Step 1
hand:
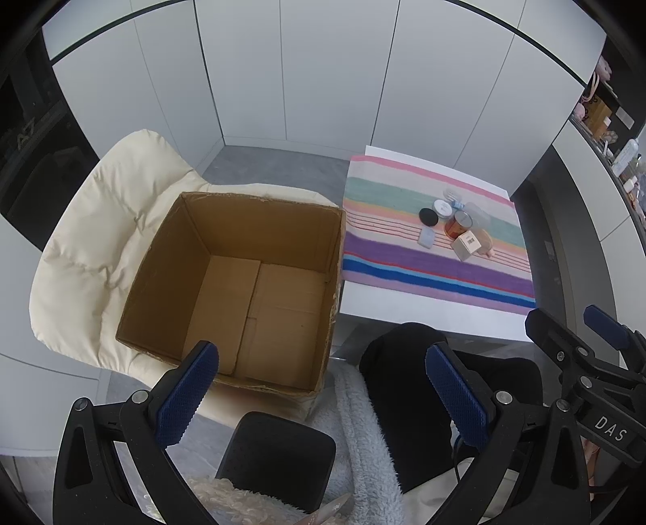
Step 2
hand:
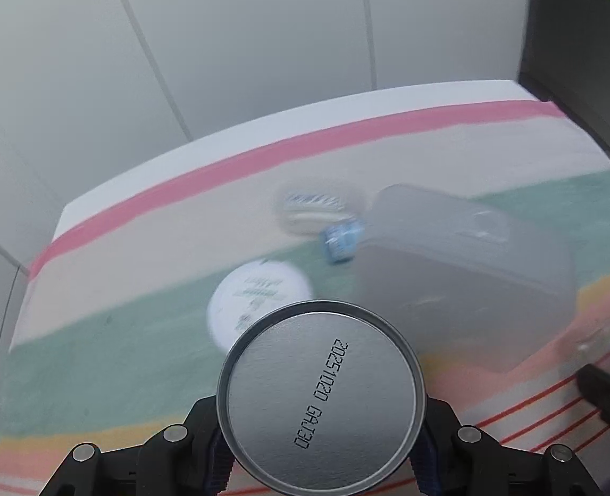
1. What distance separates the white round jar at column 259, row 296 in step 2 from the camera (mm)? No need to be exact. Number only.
165
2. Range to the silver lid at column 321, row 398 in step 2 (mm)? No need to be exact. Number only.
79
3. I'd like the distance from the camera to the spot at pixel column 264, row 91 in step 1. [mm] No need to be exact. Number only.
984
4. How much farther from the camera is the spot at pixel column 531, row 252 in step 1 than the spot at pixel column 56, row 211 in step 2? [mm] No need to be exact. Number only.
329
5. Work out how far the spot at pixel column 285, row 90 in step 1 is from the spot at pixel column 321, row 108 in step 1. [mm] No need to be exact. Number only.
203
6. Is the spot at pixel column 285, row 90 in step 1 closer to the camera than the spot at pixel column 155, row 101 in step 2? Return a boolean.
False
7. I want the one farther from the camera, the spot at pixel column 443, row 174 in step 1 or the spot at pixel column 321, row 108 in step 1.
spot at pixel column 321, row 108 in step 1
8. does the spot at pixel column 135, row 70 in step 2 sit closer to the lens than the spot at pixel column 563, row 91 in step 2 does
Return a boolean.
True
